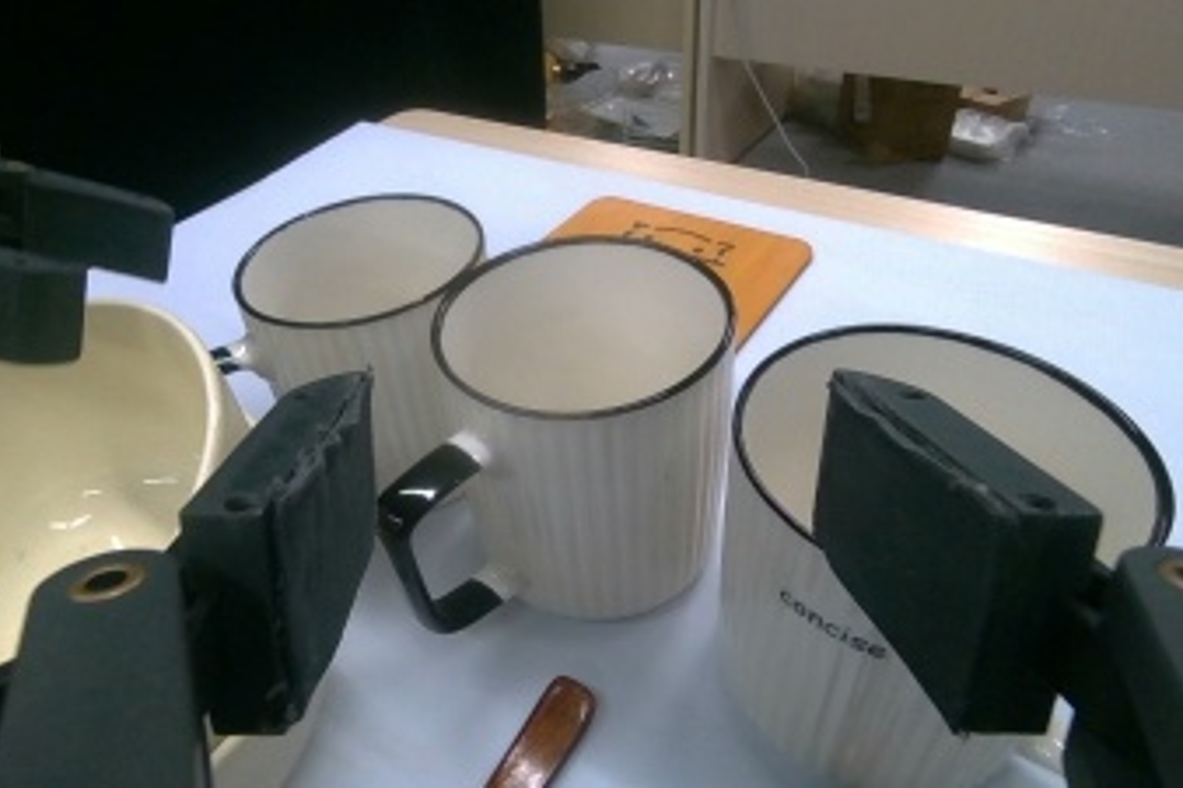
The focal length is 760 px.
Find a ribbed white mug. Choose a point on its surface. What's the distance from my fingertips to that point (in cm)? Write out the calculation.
Where the fingertips would meet: at (587, 427), depth ≈ 11.2 cm
Ribbed white mug: at (582, 334), depth ≈ 26.5 cm
Forward = object depth - fingertip depth = 26.5 - 11.2 = 15.3 cm
Right of the fingertips ≈ 1.1 cm
Down from the fingertips ≈ -2.1 cm
Straight-line distance = √(forward² + right² + down²) = √(15.3² + 1.1² + (-2.1)²) = 15.5 cm
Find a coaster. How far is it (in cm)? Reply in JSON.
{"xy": [757, 260], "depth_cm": 40.2}
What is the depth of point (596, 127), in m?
2.137
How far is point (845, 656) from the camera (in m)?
0.163
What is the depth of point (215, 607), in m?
0.071
